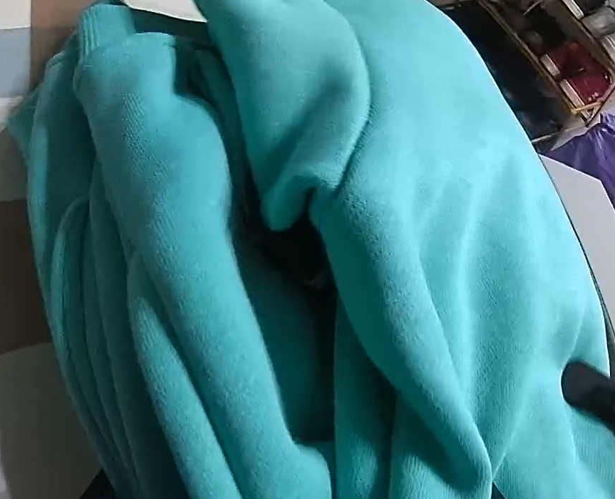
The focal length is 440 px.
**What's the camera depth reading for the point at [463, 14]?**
Roughly 51.4 inches.

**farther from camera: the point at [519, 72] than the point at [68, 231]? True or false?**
True

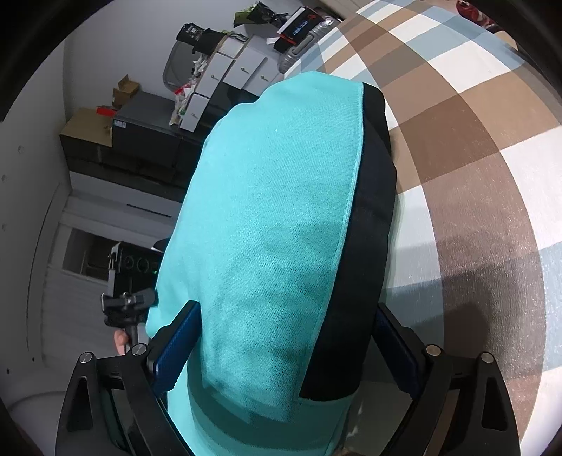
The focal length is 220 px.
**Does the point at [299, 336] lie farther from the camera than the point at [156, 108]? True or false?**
False

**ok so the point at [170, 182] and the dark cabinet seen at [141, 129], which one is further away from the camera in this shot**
The point at [170, 182].

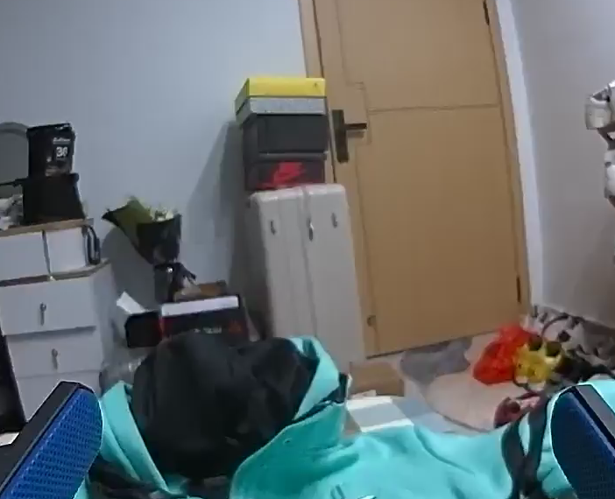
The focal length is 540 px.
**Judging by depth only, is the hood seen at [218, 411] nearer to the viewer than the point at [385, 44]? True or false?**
True

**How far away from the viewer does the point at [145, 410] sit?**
The point at [145, 410] sits about 19.1 inches away.

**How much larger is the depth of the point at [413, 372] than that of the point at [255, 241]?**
Approximately 10.4 inches.

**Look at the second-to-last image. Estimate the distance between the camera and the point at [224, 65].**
Estimated at 38.4 inches.

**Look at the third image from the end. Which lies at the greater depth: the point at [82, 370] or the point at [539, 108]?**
The point at [539, 108] sits farther back.

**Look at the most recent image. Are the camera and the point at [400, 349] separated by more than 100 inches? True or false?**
False

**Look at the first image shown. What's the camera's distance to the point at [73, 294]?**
Looks like 3.8 inches.

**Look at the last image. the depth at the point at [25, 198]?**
It's about 56.8 inches away.

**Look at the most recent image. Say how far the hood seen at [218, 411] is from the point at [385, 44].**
Straight line: 69.6 inches.

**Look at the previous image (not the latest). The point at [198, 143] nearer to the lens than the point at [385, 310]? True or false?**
False

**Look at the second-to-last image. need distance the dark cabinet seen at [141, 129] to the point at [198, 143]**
Somewhere around 21.8 inches.

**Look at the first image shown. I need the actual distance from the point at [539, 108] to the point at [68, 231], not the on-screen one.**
Around 55.8 inches, point to point.

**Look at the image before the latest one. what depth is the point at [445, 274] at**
It's roughly 3.7 inches from the lens.

